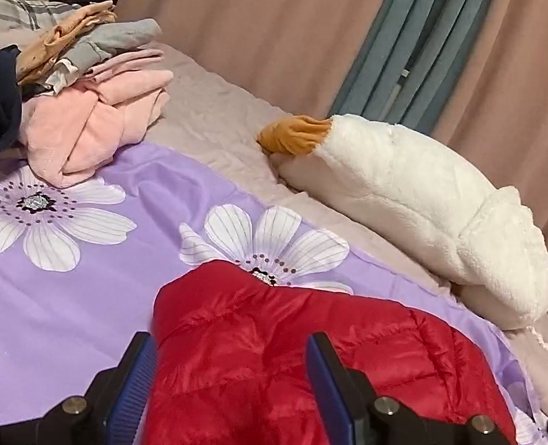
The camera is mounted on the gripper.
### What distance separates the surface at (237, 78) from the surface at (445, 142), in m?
0.748

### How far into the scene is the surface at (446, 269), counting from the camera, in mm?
446

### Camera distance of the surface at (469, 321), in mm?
391

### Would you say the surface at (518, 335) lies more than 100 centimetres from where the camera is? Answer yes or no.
no

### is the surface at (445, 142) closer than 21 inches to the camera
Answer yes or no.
no

